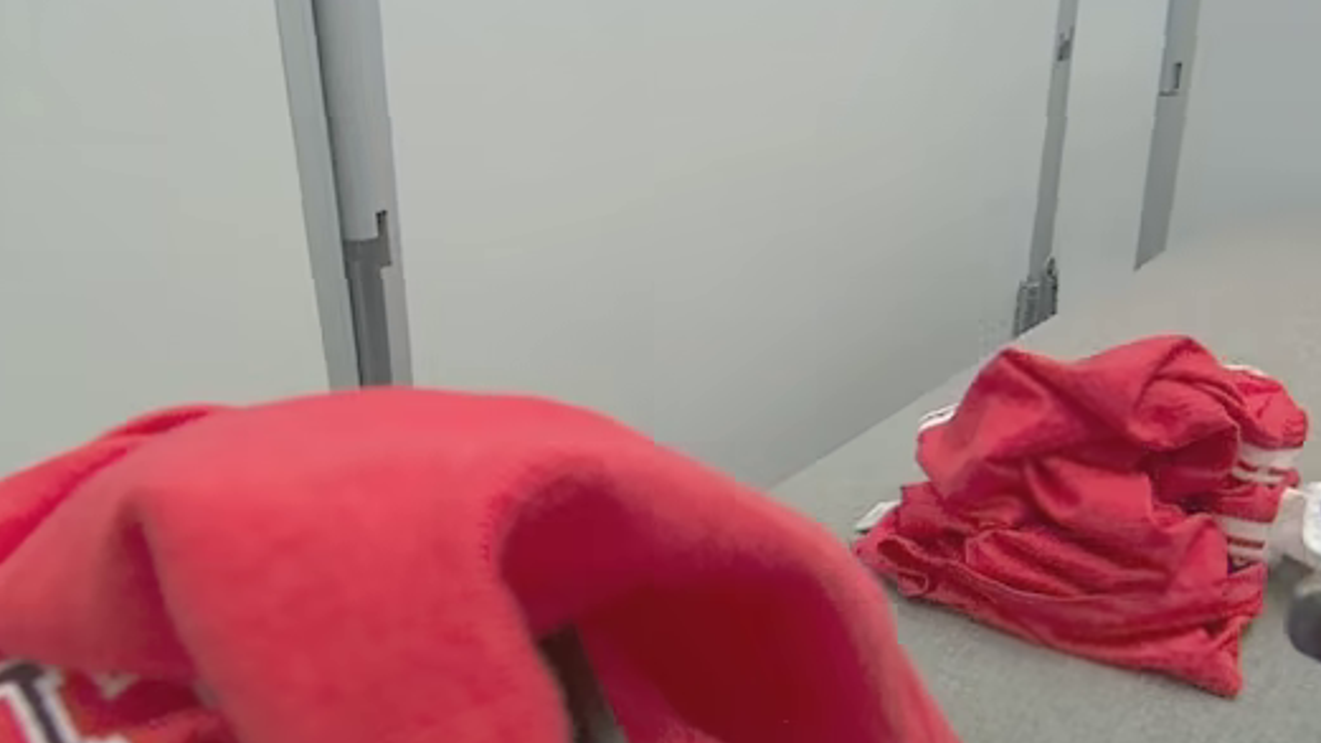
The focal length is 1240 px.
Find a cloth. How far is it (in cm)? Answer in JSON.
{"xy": [1083, 513], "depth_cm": 50.5}
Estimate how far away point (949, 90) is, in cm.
128.5
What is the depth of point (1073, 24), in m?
1.39
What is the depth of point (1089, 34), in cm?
137.3
